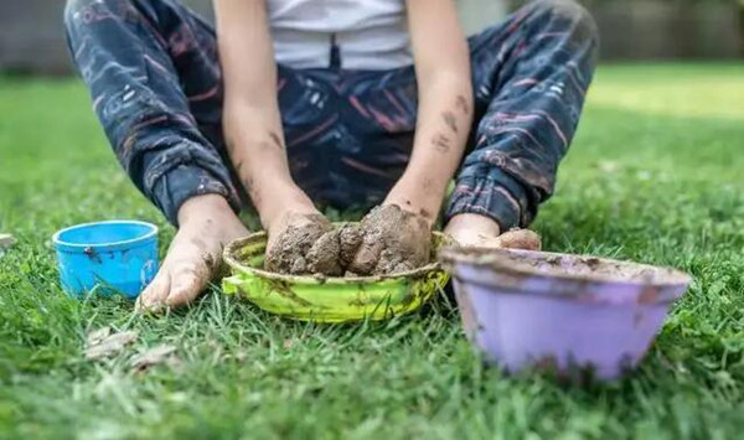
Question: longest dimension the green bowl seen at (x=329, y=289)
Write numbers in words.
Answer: nineteen centimetres

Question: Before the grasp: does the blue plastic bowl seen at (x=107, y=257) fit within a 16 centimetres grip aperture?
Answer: yes

